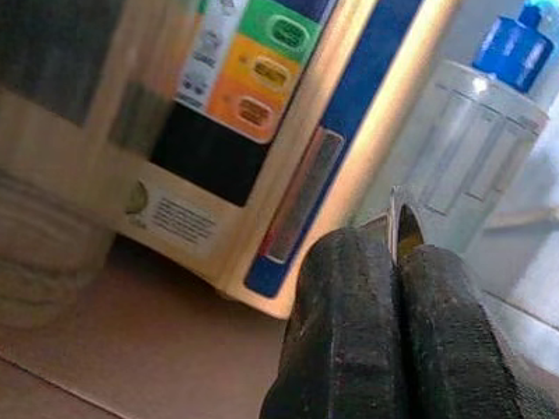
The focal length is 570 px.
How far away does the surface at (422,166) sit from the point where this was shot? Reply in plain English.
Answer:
Close to 24.9 cm.
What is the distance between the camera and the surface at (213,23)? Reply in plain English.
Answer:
Estimated at 25.3 cm.
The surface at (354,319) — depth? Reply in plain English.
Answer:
6.7 cm or so.
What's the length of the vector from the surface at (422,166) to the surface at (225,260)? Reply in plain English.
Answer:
The distance is about 10.4 cm.
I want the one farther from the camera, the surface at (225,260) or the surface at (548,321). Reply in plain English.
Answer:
The surface at (548,321) is the farther one.
